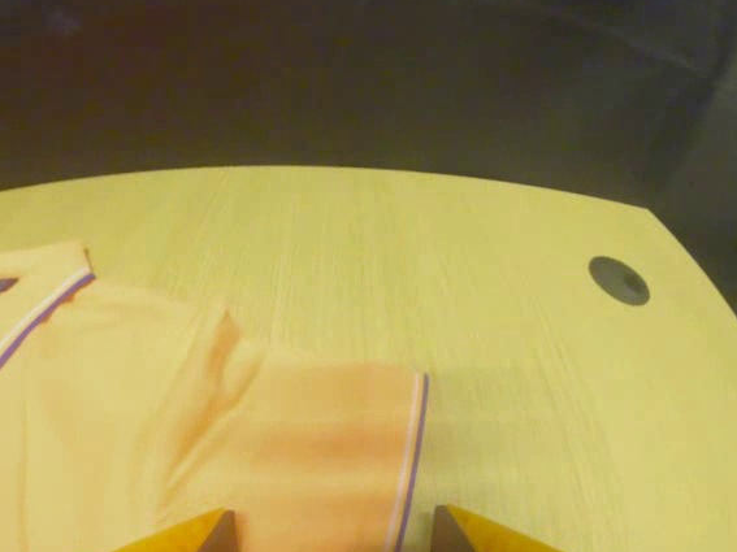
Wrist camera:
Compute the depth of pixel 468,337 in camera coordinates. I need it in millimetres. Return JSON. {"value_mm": 224}
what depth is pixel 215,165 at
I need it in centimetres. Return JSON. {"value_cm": 37.4}
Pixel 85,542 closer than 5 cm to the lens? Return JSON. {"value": false}
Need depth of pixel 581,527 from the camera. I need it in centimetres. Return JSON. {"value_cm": 13.3}
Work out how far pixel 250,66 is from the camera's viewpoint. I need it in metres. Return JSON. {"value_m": 0.295}
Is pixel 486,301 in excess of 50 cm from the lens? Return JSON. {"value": false}
